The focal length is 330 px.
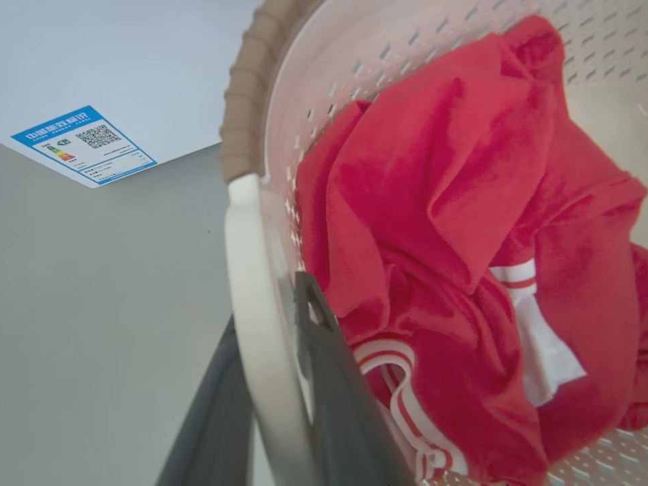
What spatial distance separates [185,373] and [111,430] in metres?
0.088

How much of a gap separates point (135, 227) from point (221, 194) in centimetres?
9.3

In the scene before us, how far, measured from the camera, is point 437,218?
0.145 meters

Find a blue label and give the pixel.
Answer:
(82, 146)

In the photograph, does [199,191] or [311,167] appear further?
[199,191]

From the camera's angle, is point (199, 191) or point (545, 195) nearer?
point (545, 195)

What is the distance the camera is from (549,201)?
0.502 feet

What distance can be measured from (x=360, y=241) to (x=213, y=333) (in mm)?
219

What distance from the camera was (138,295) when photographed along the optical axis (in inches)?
11.88

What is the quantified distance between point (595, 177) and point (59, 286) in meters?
0.410

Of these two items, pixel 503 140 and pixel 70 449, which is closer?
pixel 503 140

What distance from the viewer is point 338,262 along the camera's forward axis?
140 millimetres

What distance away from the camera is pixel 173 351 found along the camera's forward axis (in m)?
0.298

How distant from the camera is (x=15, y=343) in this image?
0.934 ft

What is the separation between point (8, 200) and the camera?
11.98 inches

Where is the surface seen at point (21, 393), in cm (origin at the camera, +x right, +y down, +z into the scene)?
(-29.6, 14.8, 27.8)

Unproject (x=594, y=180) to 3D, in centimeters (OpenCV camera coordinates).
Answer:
(11.3, -2.6, 14.8)

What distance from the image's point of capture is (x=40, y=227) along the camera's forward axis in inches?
11.94
